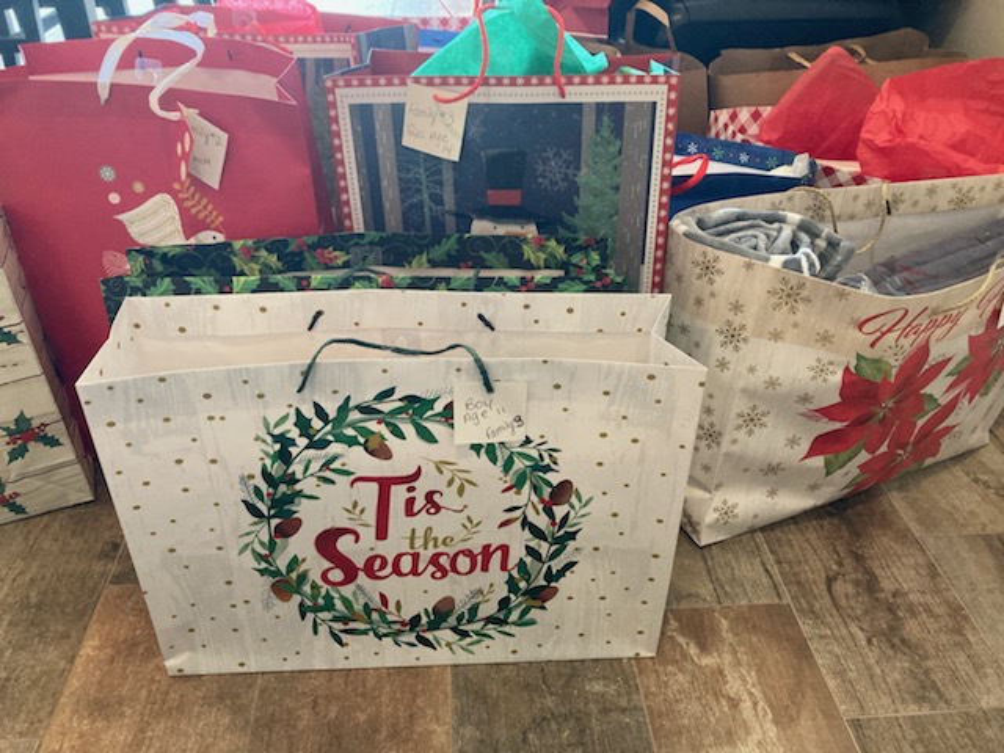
What's the actual width across the kraft paper tag located at (206, 148)? (Unit: inches) Number only. Answer: 1.6
wondering how long the kraft paper tag located at (206, 148) is
(Unit: inches) Number only. Answer: 3.1
For this image, determine the depth of the gray folded blanket located at (771, 239). (Unit: inches) Number only. Answer: 43.4
